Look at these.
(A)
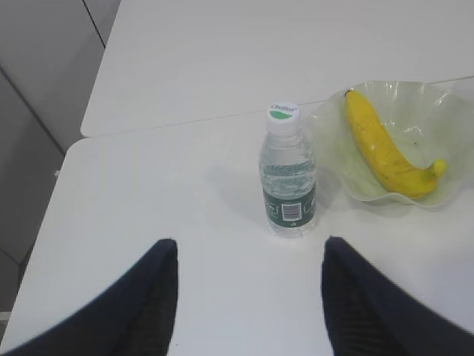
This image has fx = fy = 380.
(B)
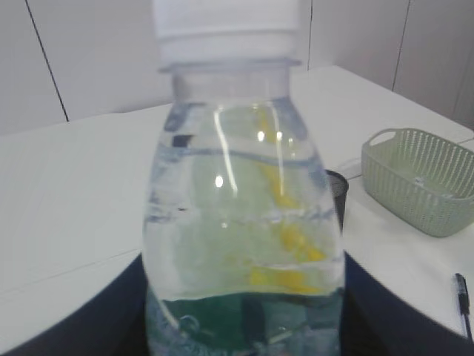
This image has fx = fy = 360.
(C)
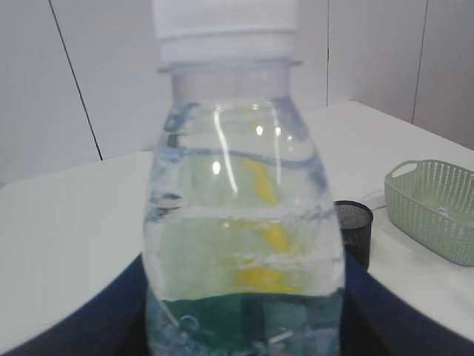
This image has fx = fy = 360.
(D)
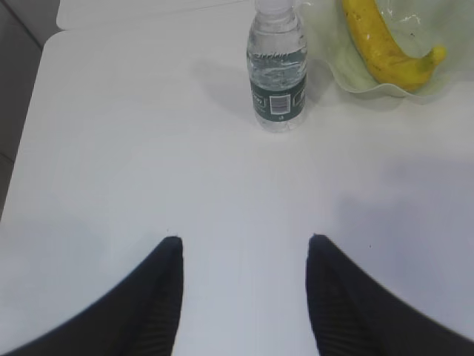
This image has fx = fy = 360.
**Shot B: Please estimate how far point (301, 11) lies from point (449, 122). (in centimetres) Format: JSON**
{"estimate_cm": 52.3}

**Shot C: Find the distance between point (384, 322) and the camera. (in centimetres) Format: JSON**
{"estimate_cm": 7.2}

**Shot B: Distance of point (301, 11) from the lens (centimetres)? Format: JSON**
{"estimate_cm": 110.8}

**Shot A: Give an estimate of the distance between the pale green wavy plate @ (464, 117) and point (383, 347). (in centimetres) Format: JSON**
{"estimate_cm": 49.1}

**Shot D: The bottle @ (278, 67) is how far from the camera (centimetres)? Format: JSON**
{"estimate_cm": 33.3}

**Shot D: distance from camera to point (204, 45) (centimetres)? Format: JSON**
{"estimate_cm": 50.6}

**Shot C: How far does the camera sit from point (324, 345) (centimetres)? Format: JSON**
{"estimate_cm": 10.3}

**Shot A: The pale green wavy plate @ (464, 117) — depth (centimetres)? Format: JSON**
{"estimate_cm": 48.0}

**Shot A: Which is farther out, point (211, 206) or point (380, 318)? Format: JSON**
{"estimate": "point (211, 206)"}

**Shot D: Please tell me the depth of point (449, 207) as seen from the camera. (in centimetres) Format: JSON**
{"estimate_cm": 35.3}

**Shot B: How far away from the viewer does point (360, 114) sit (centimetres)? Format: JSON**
{"estimate_cm": 98.3}

